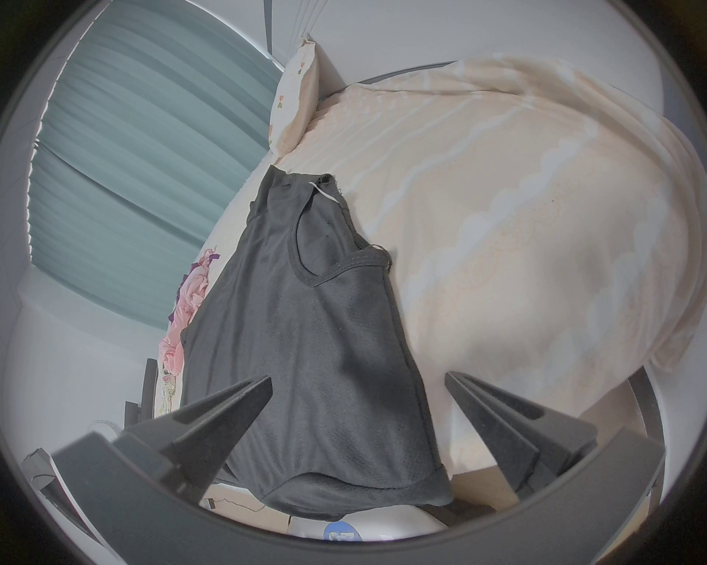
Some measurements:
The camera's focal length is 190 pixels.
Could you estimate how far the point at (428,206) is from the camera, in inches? 4.9 inches
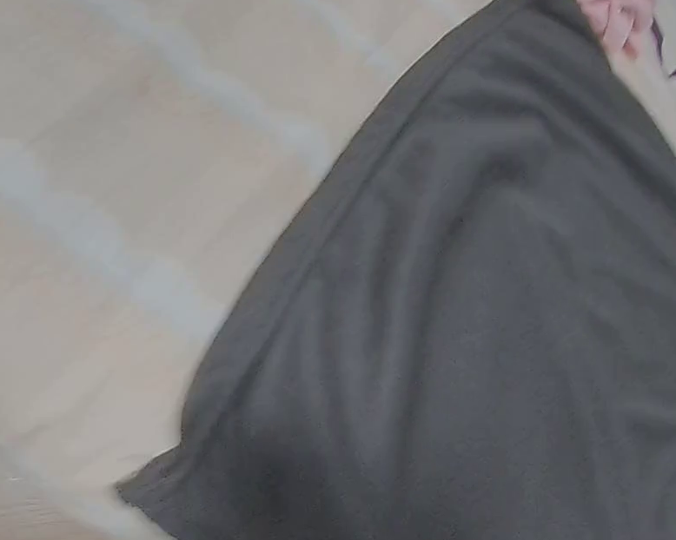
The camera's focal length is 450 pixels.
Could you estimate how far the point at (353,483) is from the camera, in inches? 5.2 inches
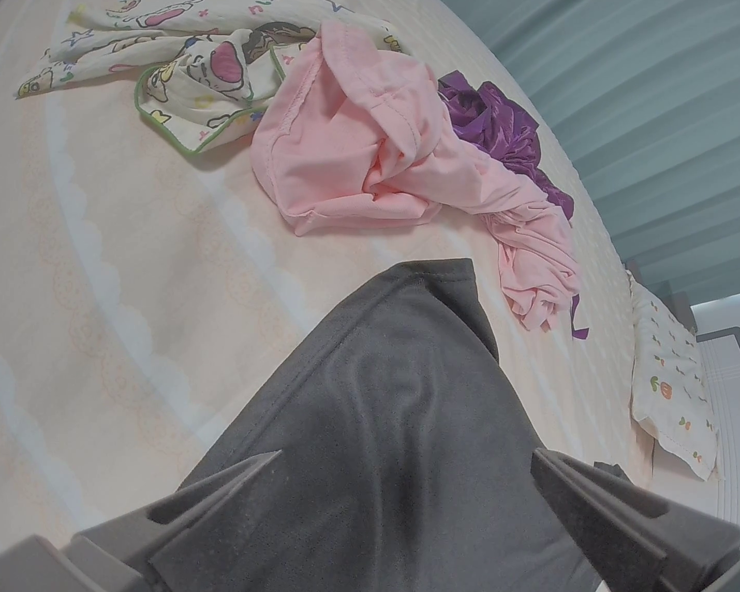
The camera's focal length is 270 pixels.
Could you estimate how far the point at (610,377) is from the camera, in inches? 15.0 inches
